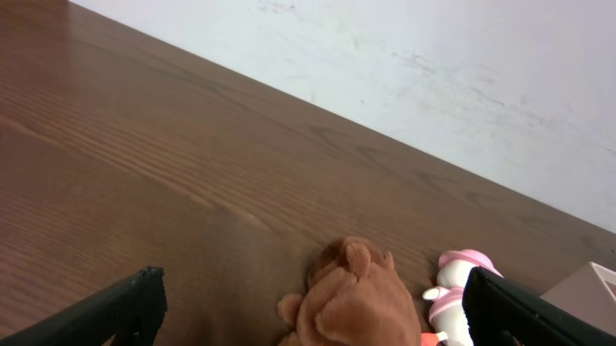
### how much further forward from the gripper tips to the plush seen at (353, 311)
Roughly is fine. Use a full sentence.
The approach-axis offset between the TCP and the plush seen at (353, 311) is 0.06 m.

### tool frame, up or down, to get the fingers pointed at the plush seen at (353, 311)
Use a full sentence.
For pointing at the plush seen at (353, 311), the required vertical shift in the gripper's own frame is down.

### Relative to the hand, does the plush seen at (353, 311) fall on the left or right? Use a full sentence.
Horizontally, the plush seen at (353, 311) is offset from the gripper to the right.

